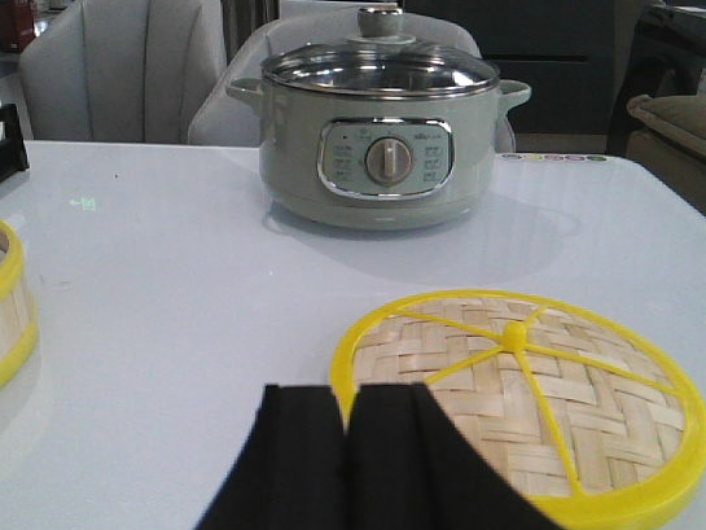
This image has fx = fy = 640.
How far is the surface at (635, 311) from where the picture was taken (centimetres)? That's 51.4 centimetres.
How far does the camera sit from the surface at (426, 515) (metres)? 0.083 metres, roughly.
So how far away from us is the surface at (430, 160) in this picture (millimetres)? The depth is 567 millimetres.
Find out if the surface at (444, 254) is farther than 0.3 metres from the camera yes
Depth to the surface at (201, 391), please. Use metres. Around 0.404 metres.
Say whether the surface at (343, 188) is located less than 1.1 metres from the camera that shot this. yes
